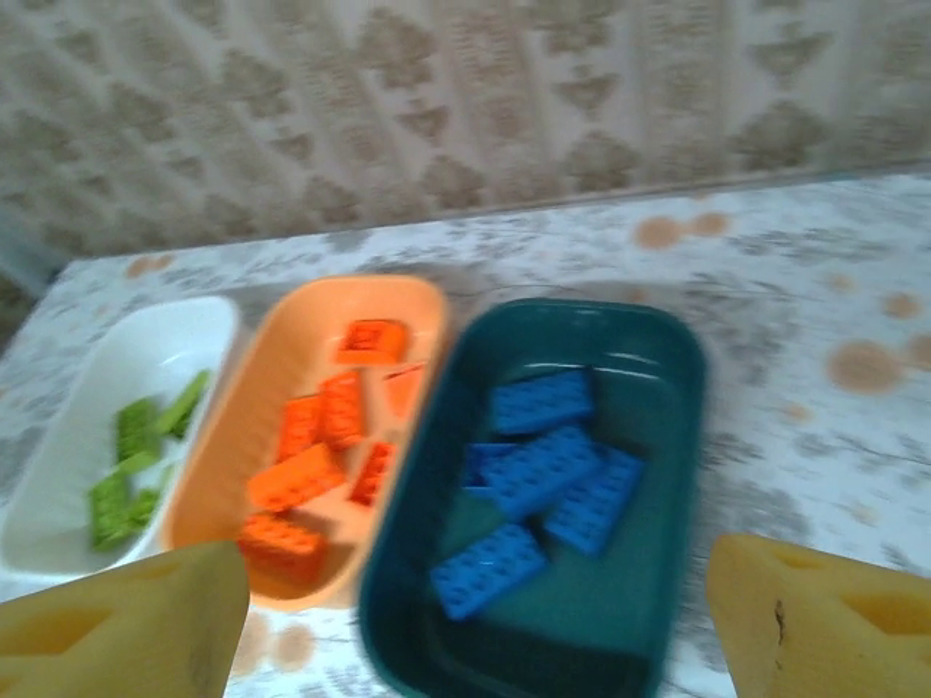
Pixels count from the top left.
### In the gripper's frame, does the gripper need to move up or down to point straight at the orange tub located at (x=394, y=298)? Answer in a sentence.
To aim directly at the orange tub located at (x=394, y=298), the end effector must shift, in its own frame, down.

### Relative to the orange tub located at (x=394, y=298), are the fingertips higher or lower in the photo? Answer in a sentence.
In the photo, the fingertips appear lower than the orange tub located at (x=394, y=298).

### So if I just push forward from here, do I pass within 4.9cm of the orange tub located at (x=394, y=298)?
nope

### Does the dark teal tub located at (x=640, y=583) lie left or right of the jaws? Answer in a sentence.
The answer is right.

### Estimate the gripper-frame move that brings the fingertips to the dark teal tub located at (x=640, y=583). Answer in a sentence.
Move the gripper 9.8cm right, 18.7cm down and 16.6cm forward.

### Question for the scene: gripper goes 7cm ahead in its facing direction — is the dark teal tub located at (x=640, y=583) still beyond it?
yep

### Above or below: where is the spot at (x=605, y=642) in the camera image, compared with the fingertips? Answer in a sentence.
The spot at (x=605, y=642) appears below the fingertips in the camera image.

